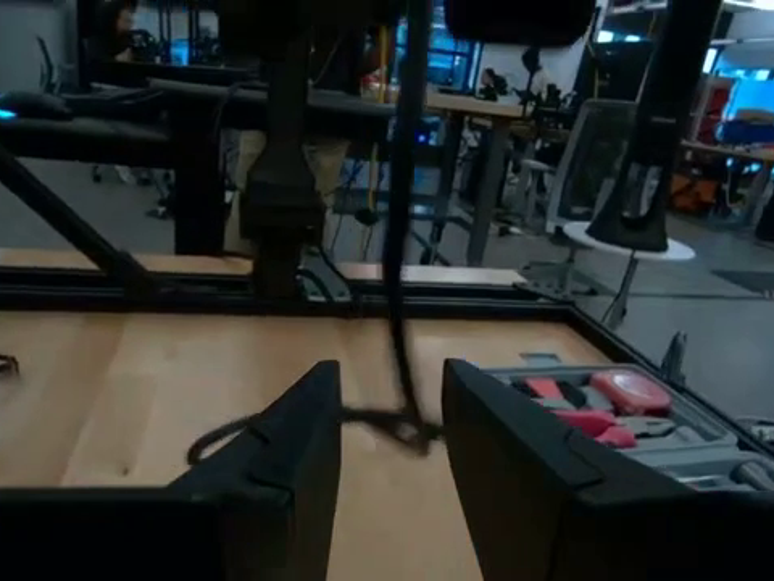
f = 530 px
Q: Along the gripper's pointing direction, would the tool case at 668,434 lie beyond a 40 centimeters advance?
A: no
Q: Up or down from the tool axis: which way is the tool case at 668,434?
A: down
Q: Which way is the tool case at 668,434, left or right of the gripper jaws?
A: right
